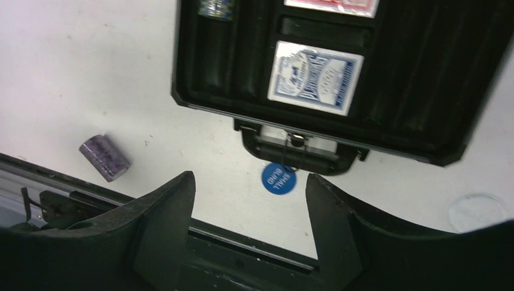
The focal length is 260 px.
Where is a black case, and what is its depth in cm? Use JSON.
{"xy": [431, 43], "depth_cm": 25.2}
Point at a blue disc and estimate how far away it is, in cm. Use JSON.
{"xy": [279, 180], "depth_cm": 36.7}
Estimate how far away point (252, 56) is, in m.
0.307
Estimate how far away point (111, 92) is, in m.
0.399
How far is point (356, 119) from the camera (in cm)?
29.4
